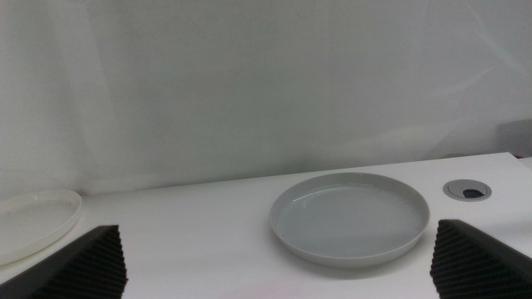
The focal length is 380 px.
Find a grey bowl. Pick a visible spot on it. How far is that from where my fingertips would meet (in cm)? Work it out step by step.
Where the fingertips would meet: at (287, 248), depth ≈ 11.9 cm
Grey bowl: at (351, 218), depth ≈ 46.2 cm
Forward = object depth - fingertip depth = 46.2 - 11.9 = 34.3 cm
Right of the fingertips ≈ 9.8 cm
Down from the fingertips ≈ 5.4 cm
Straight-line distance = √(forward² + right² + down²) = √(34.3² + 9.8² + 5.4²) = 36.1 cm
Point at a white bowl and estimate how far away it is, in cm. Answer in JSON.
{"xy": [33, 219], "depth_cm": 59.3}
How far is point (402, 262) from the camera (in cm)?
38.3
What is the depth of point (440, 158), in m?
0.63
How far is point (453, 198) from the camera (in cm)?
47.8
